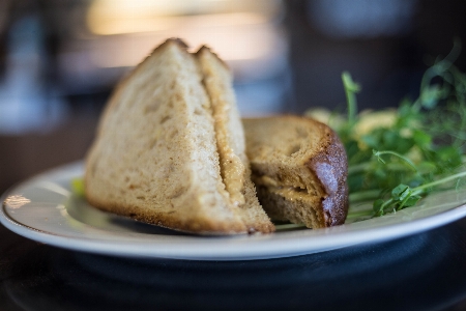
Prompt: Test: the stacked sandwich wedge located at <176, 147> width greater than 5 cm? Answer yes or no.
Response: yes

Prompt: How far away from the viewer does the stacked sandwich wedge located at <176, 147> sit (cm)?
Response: 32.9

